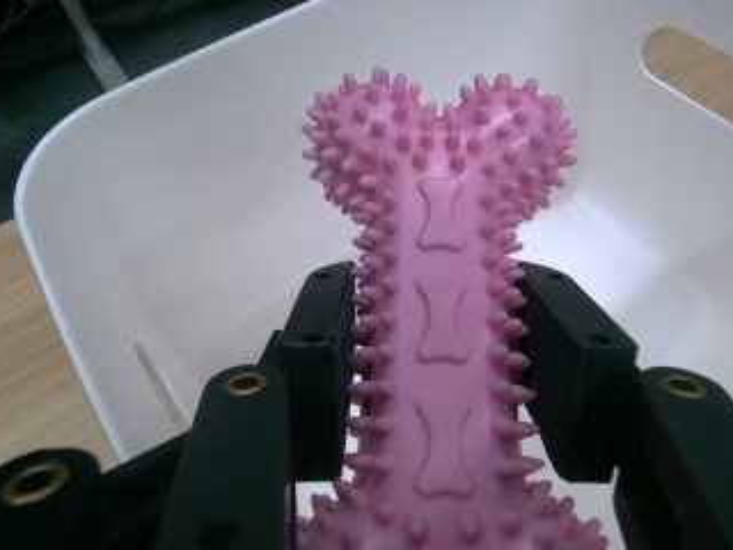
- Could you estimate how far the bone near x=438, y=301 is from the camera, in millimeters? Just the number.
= 83
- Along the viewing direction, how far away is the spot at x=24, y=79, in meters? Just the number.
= 1.393
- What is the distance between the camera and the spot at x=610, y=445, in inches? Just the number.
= 2.9
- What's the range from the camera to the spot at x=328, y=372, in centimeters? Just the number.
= 7.4
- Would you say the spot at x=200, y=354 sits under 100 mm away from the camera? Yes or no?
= No.
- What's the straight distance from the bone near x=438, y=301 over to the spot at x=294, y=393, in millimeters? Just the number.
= 28
